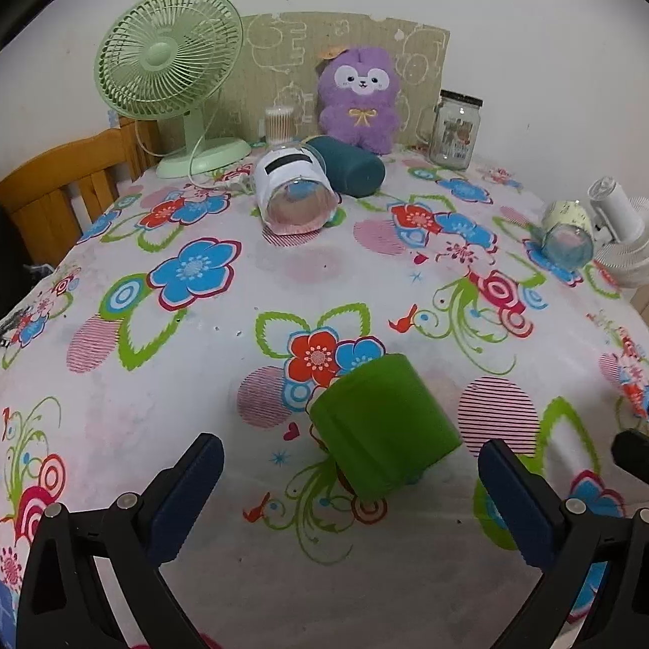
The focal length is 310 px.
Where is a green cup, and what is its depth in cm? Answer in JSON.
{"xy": [377, 420], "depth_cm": 11.3}
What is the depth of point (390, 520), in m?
0.128
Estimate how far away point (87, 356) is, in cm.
16.8
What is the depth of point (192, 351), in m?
0.180
